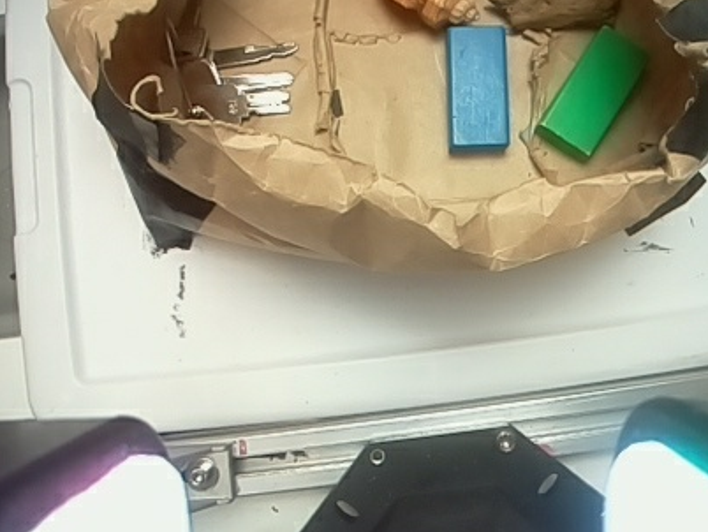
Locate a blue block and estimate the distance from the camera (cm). (476, 87), 28.4 cm
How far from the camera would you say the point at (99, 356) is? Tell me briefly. Somewhere near 29.9 cm.
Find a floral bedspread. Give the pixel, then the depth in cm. I can't answer that: there isn't a floral bedspread in the photo.
